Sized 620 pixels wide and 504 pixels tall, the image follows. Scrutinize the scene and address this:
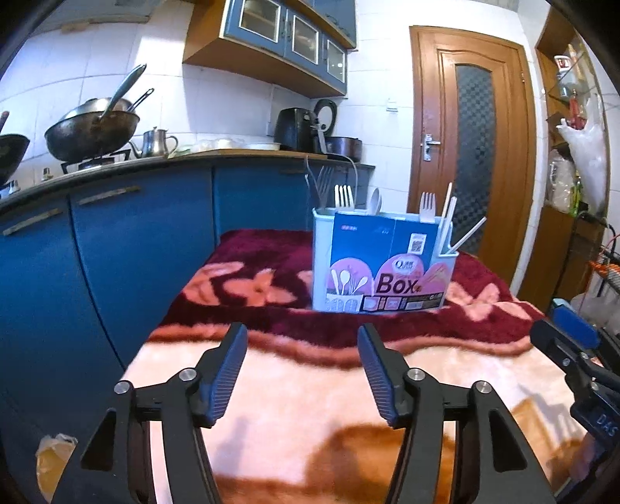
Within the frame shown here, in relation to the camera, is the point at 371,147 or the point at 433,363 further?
the point at 371,147

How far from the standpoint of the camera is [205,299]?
31.2 cm

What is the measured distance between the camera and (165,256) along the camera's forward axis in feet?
1.700

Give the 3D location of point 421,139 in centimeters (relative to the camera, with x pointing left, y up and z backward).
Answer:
(-73.5, 79.6, -123.1)

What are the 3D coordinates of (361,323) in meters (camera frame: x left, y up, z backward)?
(-0.063, -0.065, -0.258)

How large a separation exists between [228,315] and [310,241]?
0.949 feet

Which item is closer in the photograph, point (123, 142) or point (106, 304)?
point (106, 304)

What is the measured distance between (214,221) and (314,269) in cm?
45.4

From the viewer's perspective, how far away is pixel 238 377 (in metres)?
0.184

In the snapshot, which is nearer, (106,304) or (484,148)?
(106,304)

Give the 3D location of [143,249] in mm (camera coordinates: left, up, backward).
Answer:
(371, 37, -461)

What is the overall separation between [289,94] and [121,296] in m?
1.551

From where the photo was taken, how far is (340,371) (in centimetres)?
19.3

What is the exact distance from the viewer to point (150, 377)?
165 millimetres

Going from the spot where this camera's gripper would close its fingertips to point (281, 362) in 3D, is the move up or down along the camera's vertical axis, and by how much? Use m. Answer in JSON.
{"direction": "down", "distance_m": 0.052}

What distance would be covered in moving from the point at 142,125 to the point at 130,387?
1081 millimetres

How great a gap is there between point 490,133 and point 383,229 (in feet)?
4.900

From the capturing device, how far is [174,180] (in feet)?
1.584

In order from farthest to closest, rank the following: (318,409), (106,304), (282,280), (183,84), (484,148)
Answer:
1. (484,148)
2. (183,84)
3. (106,304)
4. (282,280)
5. (318,409)

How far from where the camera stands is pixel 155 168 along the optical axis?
16.77 inches

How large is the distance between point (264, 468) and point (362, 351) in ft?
0.337

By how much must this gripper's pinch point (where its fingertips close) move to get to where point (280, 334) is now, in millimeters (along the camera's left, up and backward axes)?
(24, -35, -104)

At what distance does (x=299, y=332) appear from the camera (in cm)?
24.0

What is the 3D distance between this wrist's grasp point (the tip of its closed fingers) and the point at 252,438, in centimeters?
9.3

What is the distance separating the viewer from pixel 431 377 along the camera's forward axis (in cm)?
7.2

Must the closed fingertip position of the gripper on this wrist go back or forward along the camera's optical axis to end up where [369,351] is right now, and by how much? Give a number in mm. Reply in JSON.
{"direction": "back", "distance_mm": 30}

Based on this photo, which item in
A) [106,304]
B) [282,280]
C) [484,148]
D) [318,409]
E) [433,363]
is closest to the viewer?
[318,409]
